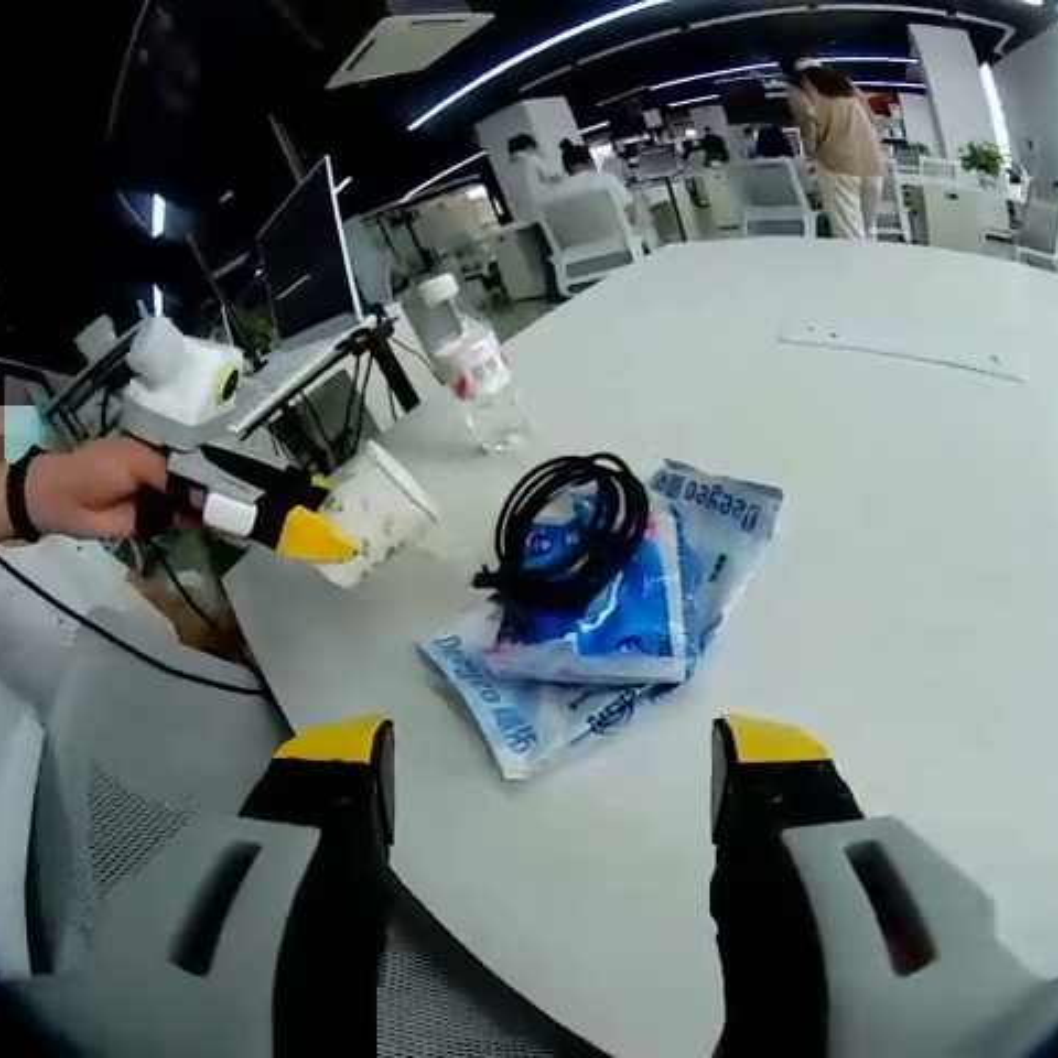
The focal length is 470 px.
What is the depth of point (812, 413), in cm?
33.1
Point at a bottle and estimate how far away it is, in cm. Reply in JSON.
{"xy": [466, 358], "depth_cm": 38.8}
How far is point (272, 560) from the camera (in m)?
0.460
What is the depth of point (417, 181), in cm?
405.8
